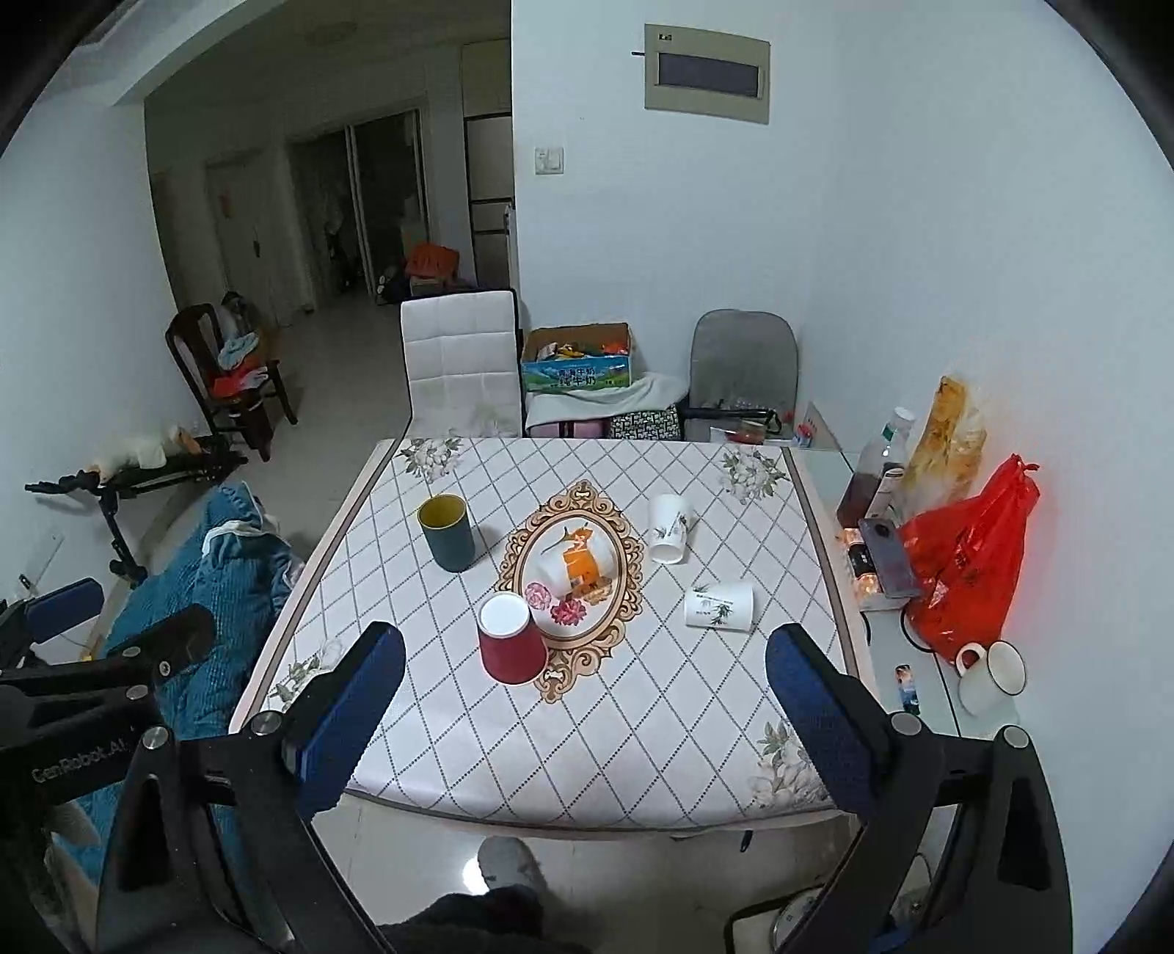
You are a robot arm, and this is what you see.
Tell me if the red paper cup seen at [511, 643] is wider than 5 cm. yep
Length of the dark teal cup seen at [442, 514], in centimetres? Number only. 11.8
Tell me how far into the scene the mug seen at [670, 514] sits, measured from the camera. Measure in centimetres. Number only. 67.6
